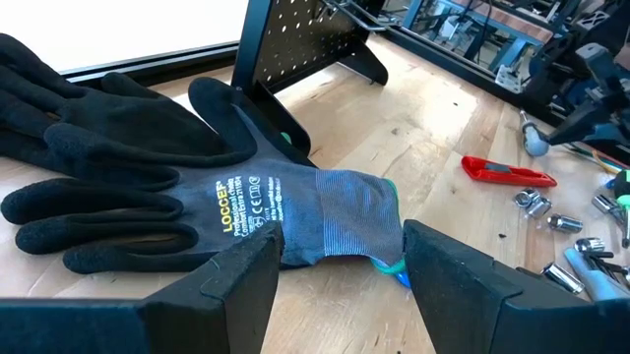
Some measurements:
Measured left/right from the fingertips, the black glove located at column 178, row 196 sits 95 mm to the left.
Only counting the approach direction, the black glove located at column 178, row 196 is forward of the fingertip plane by 80 mm.
